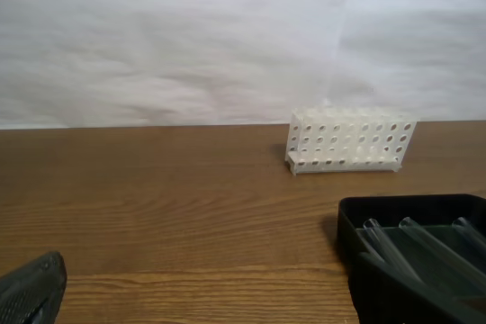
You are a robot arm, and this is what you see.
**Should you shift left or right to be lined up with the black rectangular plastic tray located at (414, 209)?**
right

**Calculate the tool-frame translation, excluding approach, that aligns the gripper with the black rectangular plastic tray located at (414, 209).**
right: 24.0 cm, then down: 13.3 cm

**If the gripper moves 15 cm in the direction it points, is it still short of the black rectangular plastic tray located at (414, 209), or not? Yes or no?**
yes

